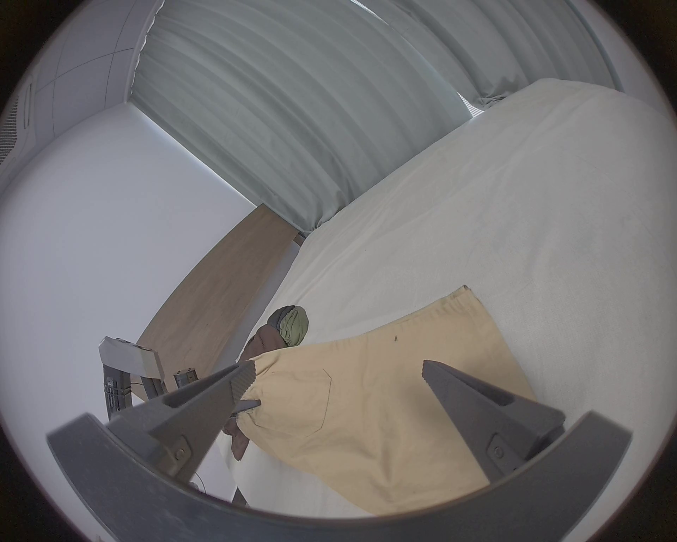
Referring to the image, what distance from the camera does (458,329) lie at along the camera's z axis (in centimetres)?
20.7

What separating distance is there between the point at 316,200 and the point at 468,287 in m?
1.236

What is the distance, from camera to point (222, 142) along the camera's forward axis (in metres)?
1.039

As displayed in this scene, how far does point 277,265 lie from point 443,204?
3.702ft

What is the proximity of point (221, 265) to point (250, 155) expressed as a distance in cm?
81.0

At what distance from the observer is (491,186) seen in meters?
0.305

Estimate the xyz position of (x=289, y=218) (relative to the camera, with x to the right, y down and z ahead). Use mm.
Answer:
(-394, -428, 1429)

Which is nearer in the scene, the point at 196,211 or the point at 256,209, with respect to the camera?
the point at 196,211

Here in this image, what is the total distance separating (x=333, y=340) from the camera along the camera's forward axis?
1.316 feet

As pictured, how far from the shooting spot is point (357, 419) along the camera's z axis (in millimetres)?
210

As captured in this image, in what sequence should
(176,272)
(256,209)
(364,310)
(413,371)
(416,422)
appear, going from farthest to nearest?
(256,209), (176,272), (364,310), (413,371), (416,422)

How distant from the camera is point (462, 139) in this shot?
0.559m

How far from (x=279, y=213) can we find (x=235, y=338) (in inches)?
39.04

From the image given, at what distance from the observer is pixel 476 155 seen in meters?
0.417

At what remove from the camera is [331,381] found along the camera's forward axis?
29.0 cm

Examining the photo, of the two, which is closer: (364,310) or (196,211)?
(364,310)

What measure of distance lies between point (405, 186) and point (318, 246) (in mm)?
569

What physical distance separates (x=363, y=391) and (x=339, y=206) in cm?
120.5

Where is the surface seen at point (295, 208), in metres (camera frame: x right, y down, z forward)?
(-0.332, -0.494, 1.368)

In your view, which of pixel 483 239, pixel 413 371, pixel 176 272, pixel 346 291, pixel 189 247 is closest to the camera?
pixel 413 371

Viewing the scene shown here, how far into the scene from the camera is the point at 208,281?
0.910 metres

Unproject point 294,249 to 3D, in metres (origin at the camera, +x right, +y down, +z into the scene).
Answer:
(-0.349, -0.177, 1.442)

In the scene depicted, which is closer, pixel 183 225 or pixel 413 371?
pixel 413 371
